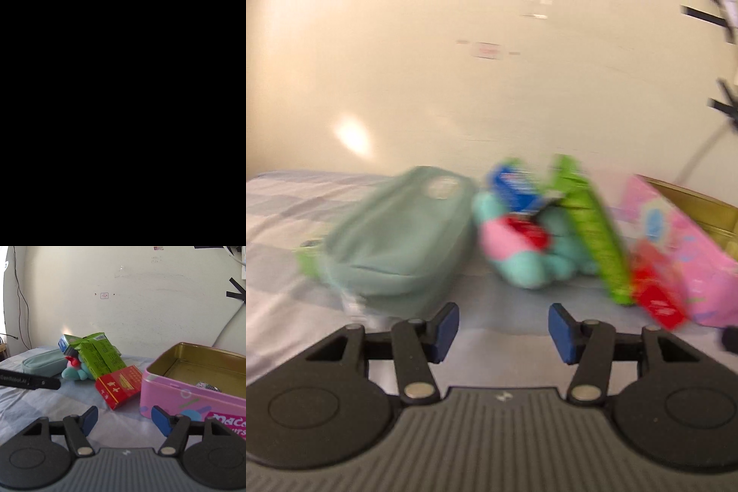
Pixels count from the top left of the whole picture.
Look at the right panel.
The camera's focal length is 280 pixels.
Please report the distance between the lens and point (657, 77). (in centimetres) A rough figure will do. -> about 32 cm
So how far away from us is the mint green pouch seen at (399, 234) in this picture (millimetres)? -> about 187 mm
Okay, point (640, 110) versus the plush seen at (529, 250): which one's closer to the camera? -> the plush seen at (529, 250)
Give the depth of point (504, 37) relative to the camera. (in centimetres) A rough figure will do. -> about 30 cm
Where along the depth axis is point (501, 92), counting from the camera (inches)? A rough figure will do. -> about 14 in
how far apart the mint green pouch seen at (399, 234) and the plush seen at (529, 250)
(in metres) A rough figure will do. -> about 0.09 m
